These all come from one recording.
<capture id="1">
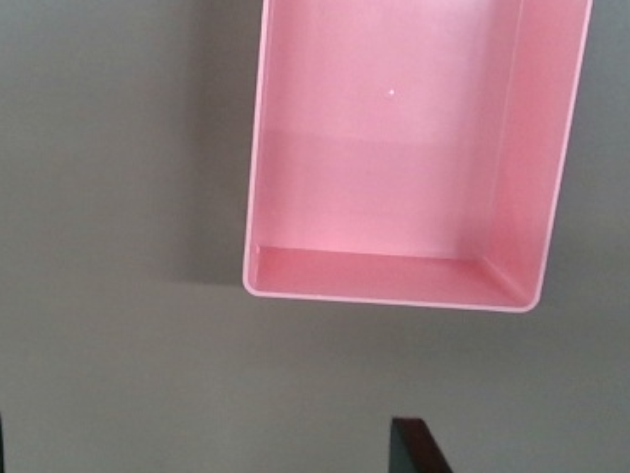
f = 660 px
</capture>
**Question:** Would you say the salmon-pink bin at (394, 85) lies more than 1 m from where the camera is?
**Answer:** no

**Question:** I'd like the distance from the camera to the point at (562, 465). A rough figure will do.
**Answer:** 0.70 m

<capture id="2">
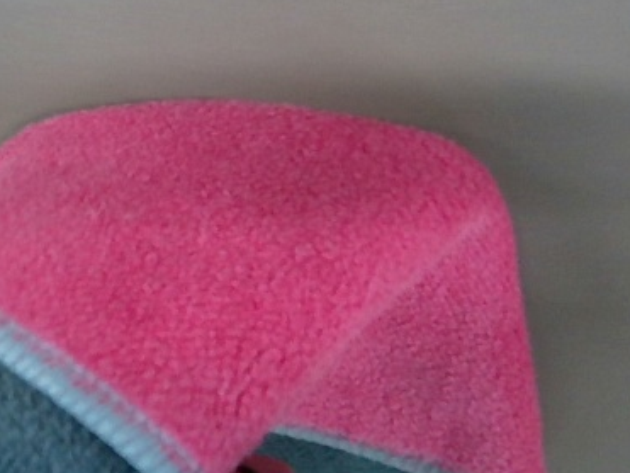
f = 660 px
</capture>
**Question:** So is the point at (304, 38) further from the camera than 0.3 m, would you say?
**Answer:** no

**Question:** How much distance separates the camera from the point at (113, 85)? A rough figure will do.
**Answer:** 0.15 m

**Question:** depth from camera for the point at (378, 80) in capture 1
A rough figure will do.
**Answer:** 0.58 m

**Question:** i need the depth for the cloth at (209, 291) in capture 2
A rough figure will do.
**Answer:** 0.12 m

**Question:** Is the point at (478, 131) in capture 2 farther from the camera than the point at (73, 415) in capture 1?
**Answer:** no

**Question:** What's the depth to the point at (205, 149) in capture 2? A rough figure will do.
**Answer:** 0.15 m

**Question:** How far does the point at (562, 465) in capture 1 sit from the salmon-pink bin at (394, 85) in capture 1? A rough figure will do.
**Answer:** 0.42 m

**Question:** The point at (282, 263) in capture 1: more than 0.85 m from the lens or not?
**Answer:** no

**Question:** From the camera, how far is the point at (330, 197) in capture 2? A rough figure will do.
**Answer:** 0.14 m

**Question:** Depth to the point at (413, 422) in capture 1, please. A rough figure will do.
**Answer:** 0.15 m

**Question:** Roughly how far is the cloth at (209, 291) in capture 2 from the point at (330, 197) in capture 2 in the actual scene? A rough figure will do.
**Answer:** 0.04 m

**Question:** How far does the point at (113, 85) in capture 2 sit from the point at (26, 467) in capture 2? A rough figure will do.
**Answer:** 0.09 m

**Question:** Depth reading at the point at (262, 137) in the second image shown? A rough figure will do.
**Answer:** 0.15 m

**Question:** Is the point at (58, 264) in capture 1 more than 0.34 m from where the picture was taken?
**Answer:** yes

